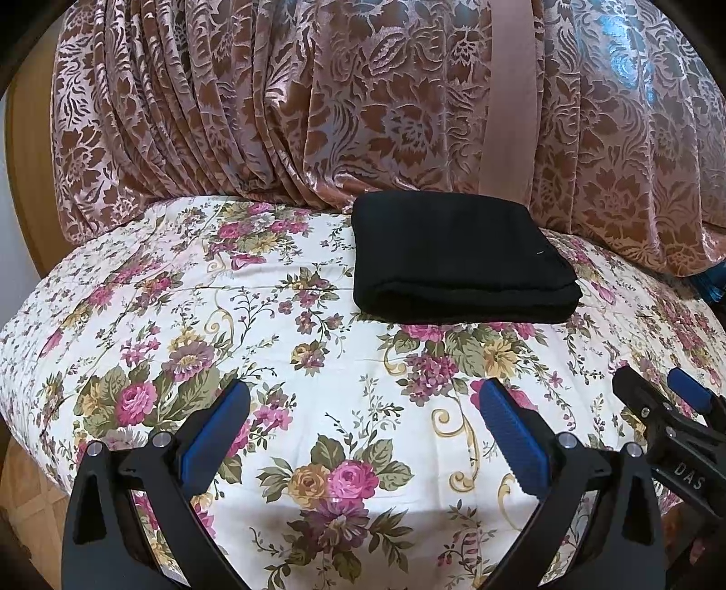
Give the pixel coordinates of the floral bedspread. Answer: (227, 345)
